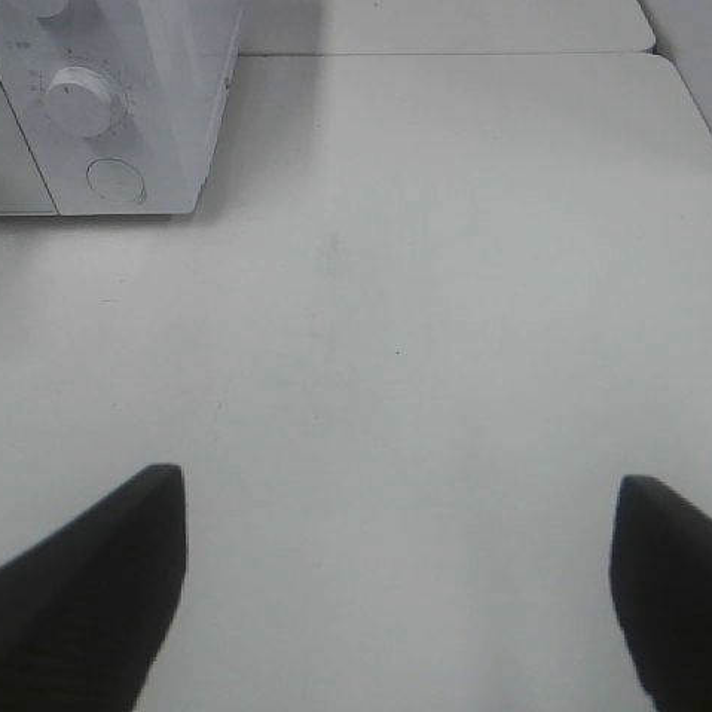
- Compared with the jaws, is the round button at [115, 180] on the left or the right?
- left
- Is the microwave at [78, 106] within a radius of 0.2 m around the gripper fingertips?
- no
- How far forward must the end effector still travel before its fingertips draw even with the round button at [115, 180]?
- 0.384 m
